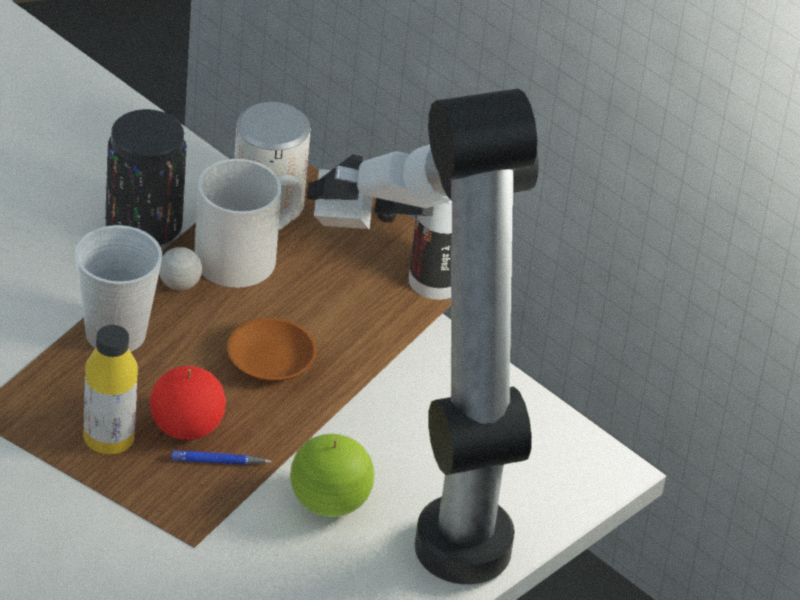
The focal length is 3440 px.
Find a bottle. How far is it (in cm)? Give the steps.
Pixel: (110, 392)
Edges: (85, 388), (136, 390)
Span in the image = sqrt((136 - 85)^2 + (390 - 388)^2) = 51 px
Real span: about 4.7 cm
Distance = focal length * real span / span in the image = 3440 * 4.7 / 51 = 317.0 cm
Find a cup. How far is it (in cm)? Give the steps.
Pixel: (118, 280)
Edges: (79, 283), (154, 291)
Span in the image = sqrt((154 - 79)^2 + (291 - 283)^2) = 75 px
Real span: about 7.2 cm
Distance = focal length * real span / span in the image = 3440 * 7.2 / 75 = 330.2 cm
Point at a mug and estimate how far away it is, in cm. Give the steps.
Pixel: (241, 221)
Edges: (214, 282), (260, 163)
Span in the image = sqrt((260 - 214)^2 + (282 - 163)^2) = 128 px
Real span: about 12.7 cm
Distance = focal length * real span / span in the image = 3440 * 12.7 / 128 = 341.3 cm
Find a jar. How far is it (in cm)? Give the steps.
Pixel: (146, 174)
Edges: (142, 230), (149, 109)
Span in the image = sqrt((149 - 142)^2 + (230 - 109)^2) = 121 px
Real span: about 12.1 cm
Distance = focal length * real span / span in the image = 3440 * 12.1 / 121 = 344.0 cm
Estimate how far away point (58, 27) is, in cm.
468.0
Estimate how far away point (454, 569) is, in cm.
314.0
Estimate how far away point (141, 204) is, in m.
3.409
